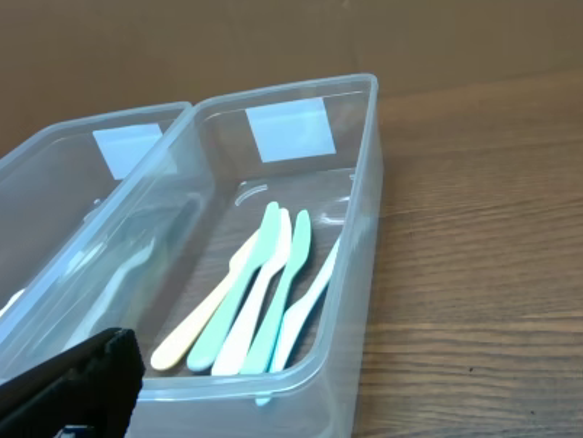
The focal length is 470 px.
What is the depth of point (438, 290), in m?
0.34
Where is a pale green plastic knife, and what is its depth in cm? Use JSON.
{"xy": [209, 343], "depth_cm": 33.2}
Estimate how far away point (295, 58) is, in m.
0.62
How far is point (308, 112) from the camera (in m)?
0.46
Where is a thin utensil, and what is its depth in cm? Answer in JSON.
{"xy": [167, 356], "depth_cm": 33.1}
